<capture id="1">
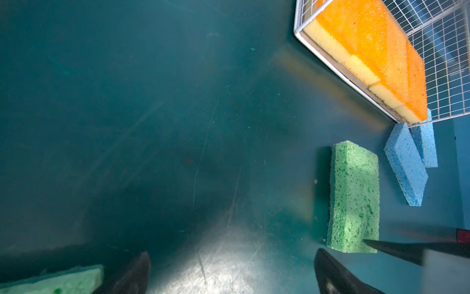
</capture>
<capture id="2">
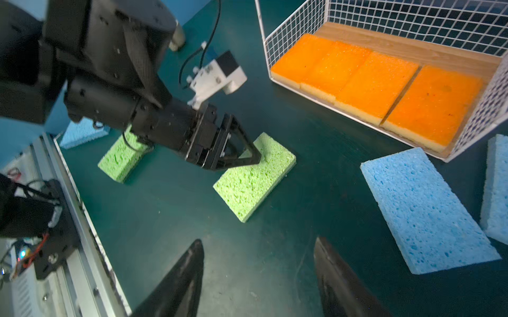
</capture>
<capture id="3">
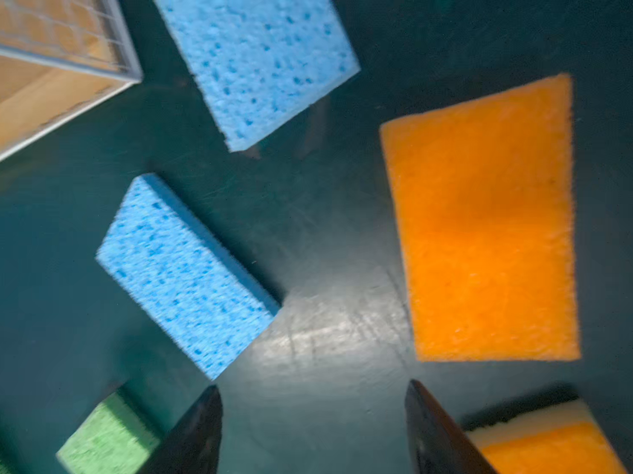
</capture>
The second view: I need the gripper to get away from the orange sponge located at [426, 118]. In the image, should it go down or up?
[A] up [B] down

[B]

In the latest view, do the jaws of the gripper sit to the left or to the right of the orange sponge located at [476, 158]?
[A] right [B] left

[B]

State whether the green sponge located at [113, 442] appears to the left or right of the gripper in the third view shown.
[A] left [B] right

[A]

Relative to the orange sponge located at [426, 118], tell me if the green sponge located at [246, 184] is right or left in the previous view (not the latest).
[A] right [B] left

[B]

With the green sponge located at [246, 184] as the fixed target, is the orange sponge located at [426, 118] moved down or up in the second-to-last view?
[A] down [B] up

[A]

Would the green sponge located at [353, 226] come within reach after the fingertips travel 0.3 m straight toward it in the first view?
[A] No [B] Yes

[B]

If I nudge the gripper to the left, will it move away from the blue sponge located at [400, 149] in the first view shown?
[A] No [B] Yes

[B]

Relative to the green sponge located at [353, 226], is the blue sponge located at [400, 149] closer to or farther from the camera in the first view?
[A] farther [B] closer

[A]

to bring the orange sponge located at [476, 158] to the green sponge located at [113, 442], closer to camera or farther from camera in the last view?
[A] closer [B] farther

[B]

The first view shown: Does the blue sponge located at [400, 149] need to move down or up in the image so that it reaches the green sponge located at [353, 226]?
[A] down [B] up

[A]

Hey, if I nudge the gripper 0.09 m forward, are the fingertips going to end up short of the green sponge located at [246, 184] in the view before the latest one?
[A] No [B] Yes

[B]

